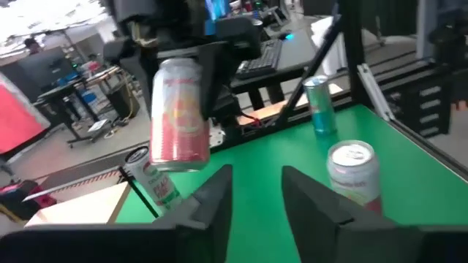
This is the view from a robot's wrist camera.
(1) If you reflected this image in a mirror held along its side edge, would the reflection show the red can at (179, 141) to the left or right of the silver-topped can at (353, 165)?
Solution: right
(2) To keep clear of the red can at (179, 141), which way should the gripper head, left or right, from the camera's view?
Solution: right
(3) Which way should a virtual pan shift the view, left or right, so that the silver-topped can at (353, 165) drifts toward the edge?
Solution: left
